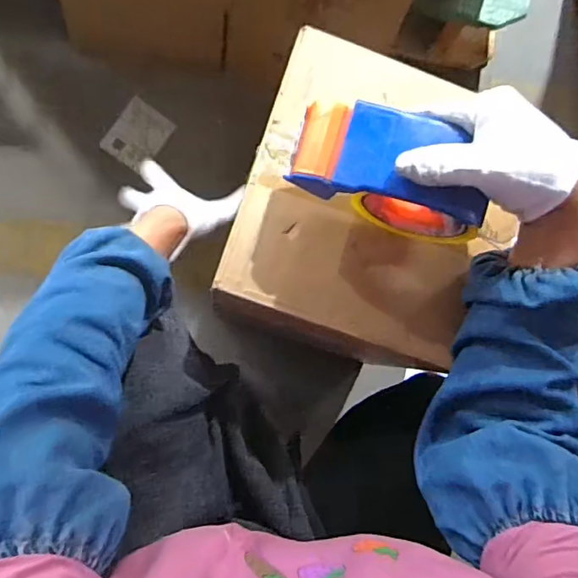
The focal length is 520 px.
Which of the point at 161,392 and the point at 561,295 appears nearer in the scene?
the point at 561,295

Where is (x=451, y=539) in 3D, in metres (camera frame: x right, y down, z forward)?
(0.122, 0.189, 0.380)

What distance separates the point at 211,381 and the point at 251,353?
0.247 metres

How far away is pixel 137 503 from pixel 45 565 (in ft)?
0.781

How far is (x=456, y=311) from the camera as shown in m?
0.451

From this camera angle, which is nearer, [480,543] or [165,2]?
[480,543]

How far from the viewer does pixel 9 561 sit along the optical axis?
22.4 centimetres

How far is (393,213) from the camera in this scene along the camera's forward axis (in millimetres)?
431

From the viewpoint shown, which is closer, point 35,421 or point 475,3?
point 35,421

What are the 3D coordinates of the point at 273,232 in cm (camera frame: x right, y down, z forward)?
(-1.3, -4.6, 42.8)

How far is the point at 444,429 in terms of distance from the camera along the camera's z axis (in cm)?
42.2

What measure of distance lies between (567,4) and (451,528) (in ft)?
3.172

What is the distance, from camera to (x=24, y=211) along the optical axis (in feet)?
2.678

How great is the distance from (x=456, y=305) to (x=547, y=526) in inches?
7.42

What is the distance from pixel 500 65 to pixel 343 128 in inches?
28.65

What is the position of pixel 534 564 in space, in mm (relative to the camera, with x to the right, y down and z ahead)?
(149, 168, 306)

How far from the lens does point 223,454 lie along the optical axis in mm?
513

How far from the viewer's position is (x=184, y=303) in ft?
2.466

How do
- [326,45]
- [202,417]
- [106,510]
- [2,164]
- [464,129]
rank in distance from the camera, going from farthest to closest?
[2,164] > [202,417] > [326,45] > [464,129] > [106,510]

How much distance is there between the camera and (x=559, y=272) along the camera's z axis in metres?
0.360

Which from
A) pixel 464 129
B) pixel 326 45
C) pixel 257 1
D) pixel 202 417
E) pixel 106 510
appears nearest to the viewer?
pixel 106 510

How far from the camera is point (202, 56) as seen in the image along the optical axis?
2.671 ft

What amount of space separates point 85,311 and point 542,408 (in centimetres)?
34.5
